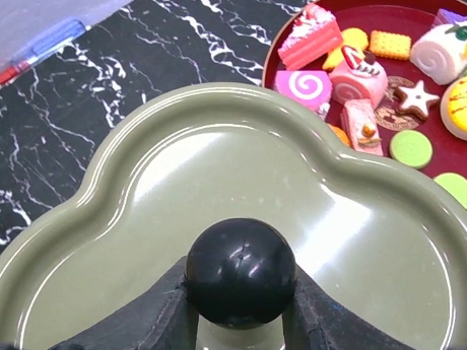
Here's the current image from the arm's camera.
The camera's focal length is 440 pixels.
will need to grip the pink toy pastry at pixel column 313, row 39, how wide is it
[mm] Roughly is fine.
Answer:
Just about 47 millimeters.
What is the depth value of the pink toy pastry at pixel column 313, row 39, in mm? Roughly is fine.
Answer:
It's 476 millimeters away.
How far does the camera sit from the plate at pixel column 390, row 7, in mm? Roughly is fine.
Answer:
Looks like 533 millimeters.
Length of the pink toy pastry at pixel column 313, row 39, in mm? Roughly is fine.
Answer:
Best guess, 70 millimeters.
